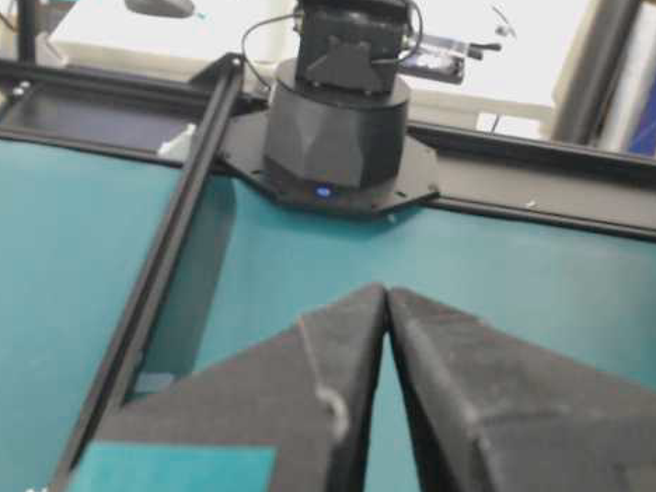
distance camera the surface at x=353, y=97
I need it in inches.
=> 31.5 inches
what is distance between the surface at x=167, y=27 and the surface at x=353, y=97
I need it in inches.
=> 21.4 inches
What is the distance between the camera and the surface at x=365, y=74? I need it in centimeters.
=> 78.0 centimeters
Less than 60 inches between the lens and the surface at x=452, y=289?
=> Yes
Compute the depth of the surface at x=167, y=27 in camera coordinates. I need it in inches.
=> 49.5 inches
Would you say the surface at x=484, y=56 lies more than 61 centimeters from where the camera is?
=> Yes
